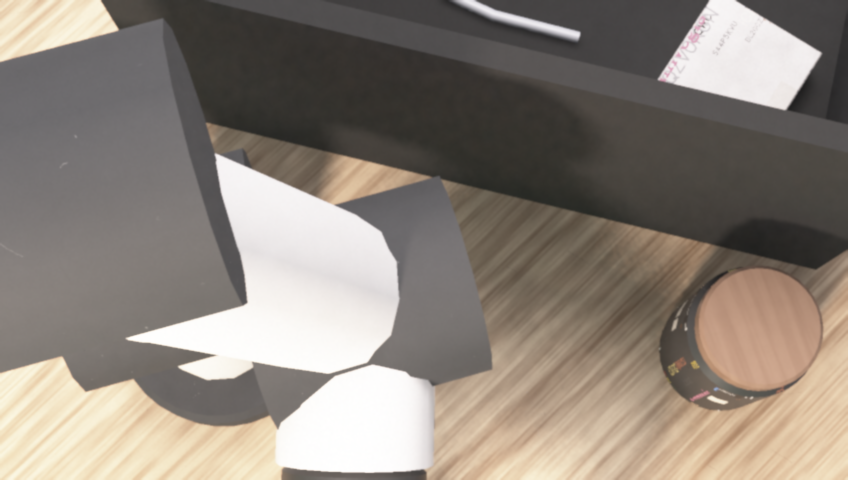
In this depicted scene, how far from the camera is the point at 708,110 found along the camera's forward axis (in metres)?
0.602

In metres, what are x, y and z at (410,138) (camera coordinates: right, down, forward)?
(-0.007, -0.056, 0.751)

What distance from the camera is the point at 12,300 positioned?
36.6 centimetres

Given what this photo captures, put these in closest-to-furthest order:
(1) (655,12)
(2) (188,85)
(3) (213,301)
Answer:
(3) (213,301) → (2) (188,85) → (1) (655,12)

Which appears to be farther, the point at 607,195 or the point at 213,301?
the point at 607,195

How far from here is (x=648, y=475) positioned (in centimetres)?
78.7

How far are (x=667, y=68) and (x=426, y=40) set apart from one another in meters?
0.242

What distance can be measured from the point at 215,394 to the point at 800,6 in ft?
1.398

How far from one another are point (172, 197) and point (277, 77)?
347mm

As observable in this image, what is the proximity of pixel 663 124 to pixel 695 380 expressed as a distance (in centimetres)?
17.3

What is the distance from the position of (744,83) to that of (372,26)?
0.285 m

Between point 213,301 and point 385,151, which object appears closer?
point 213,301

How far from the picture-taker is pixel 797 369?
68.7cm

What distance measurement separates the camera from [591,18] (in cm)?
84.0

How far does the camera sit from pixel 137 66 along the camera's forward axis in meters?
0.371

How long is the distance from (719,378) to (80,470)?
0.366 m

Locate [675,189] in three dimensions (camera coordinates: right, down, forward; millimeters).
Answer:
(133, -27, 720)

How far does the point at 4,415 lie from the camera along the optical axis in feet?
2.605

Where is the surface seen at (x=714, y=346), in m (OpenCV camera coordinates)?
(0.147, 0.054, 0.689)

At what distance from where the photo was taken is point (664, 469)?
788 millimetres

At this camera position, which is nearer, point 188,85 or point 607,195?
point 188,85

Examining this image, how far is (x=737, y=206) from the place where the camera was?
722 mm

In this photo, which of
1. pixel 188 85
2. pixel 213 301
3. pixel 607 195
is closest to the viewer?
pixel 213 301
